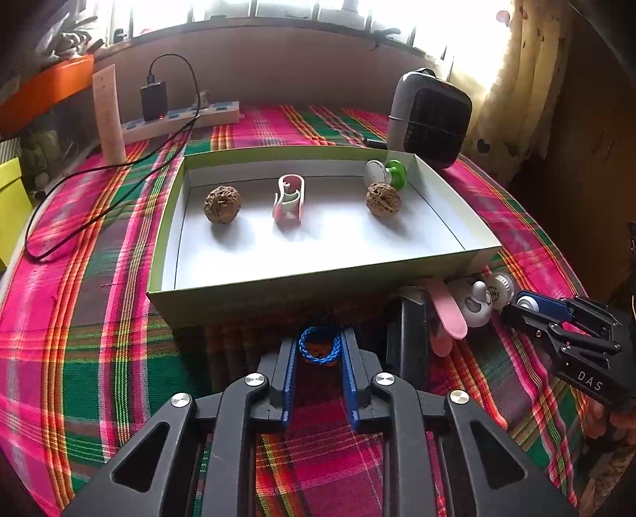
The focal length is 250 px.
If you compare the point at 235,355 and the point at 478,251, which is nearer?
the point at 235,355

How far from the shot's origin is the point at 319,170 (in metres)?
0.23

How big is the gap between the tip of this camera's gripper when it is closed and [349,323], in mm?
20

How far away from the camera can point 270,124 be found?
337 mm

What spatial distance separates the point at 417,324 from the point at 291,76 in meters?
0.55

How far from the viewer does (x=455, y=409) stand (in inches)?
2.20

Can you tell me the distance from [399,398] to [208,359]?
95mm

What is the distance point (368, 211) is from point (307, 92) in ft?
1.42

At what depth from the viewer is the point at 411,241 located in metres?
0.19

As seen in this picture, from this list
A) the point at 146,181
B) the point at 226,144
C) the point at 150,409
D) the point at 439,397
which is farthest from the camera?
the point at 226,144

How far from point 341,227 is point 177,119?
0.33m

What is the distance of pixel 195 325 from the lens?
0.12 meters

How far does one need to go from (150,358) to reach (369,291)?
0.13 metres

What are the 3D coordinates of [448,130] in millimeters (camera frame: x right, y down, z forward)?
(174, -187, 256)

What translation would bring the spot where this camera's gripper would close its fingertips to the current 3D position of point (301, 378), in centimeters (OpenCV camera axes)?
(-0.8, 2.0, -1.5)

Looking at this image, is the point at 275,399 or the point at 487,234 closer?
the point at 275,399

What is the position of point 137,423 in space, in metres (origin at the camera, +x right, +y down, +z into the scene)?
(-0.093, 0.079, 0.081)

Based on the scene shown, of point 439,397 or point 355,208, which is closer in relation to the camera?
point 439,397

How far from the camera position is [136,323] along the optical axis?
0.377 ft

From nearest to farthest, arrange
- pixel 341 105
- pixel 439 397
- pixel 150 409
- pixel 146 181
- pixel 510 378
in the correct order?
1. pixel 439 397
2. pixel 150 409
3. pixel 510 378
4. pixel 146 181
5. pixel 341 105

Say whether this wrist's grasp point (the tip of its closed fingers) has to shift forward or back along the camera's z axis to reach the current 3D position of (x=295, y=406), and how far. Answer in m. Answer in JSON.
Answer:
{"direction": "back", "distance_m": 0.025}

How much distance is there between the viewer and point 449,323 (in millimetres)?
119

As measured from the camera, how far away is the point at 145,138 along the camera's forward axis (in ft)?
0.94

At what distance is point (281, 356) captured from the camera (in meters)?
0.09

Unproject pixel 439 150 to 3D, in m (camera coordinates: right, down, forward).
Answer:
(0.167, -0.164, 0.279)

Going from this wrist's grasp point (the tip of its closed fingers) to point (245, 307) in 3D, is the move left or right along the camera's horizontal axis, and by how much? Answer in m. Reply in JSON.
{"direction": "left", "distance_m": 0.036}

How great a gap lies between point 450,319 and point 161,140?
41.7cm
